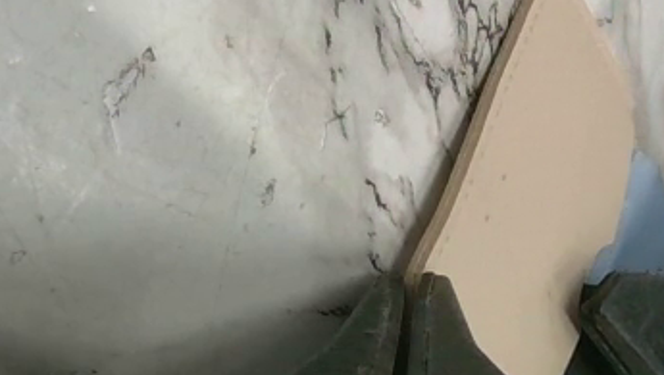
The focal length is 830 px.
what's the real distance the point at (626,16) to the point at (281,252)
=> ~12.9 cm
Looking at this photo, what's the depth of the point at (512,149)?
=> ~16.6 cm
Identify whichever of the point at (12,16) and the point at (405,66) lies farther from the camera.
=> The point at (405,66)
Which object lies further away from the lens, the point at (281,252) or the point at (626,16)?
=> The point at (626,16)
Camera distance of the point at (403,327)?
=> ~11.9 cm
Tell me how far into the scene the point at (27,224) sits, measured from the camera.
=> ~9.6 cm
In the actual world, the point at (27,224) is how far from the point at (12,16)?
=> ~2.2 cm
